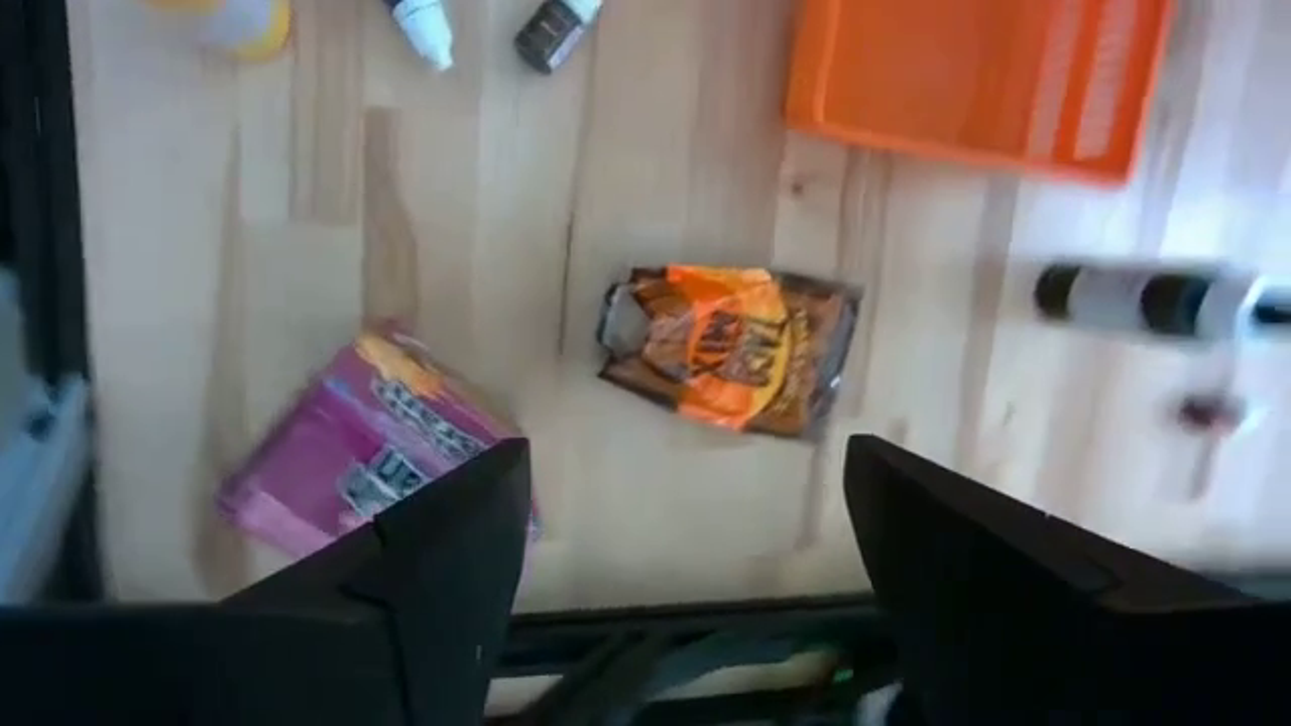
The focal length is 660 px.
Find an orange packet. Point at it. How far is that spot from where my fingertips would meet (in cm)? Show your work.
Where the fingertips would meet: at (705, 471), depth ~ 10.9 cm
Orange packet: at (729, 347), depth ~ 29.9 cm
Ahead = object depth - fingertip depth = 29.9 - 10.9 = 19.0 cm
Right of the fingertips ~ 2.9 cm
Down from the fingertips ~ -2.4 cm
Total distance = sqrt(ahead**2 + right**2 + down**2) = sqrt(19.0**2 + 2.9**2 + (-2.4)**2) = 19.4 cm
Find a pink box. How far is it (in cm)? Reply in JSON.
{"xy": [364, 444], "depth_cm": 15.7}
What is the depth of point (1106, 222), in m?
0.34
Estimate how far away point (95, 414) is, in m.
0.25
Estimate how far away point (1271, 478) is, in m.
0.41
